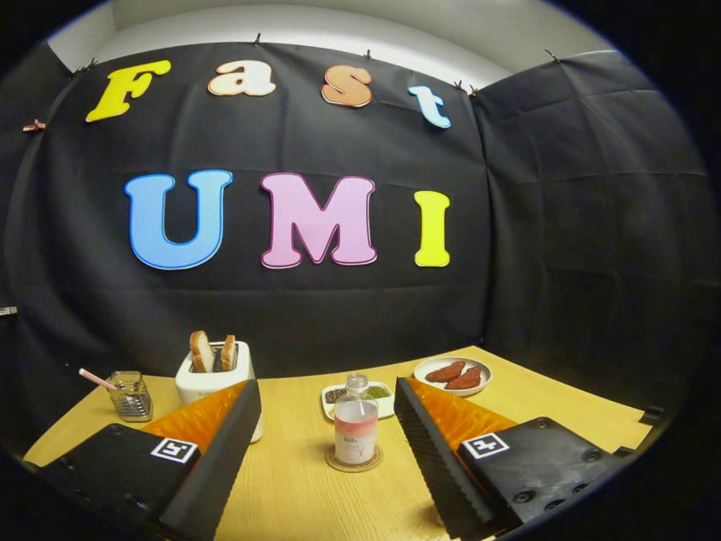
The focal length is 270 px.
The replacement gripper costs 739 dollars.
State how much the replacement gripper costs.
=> The replacement gripper costs 739 dollars.
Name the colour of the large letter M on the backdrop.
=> Pinkish purple
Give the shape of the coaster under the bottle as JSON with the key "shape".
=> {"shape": "round"}
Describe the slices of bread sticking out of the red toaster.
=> The toaster is white, not red, and two slices of bread are sticking out of its top.
If you measured straight from the white plate located at (452,374) to the surface at (217,275) with a ruler, what would you get? I need it in centimetres. Use a full sentence.
=> A string stretched from the white plate located at (452,374) to the surface at (217,275) would measure 67.6 centimetres.
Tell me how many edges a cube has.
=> 12 edges
